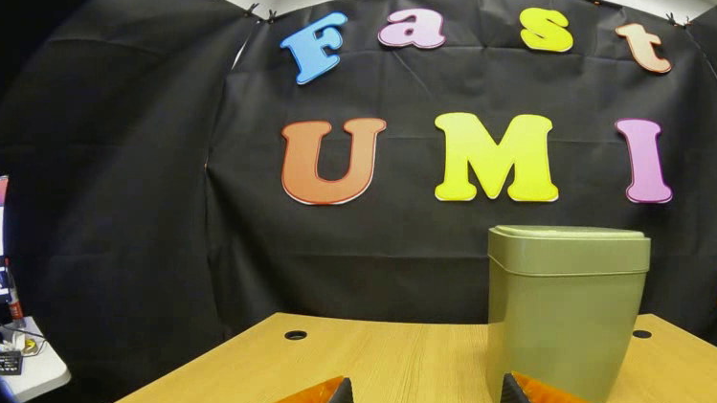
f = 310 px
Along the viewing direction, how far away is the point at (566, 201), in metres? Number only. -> 0.699
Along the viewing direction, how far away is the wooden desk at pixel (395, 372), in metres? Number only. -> 0.431
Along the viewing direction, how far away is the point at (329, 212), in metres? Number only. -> 0.829
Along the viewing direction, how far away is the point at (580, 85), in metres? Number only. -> 0.736
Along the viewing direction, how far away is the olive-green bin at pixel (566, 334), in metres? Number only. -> 0.240
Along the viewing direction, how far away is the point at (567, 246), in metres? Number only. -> 0.248
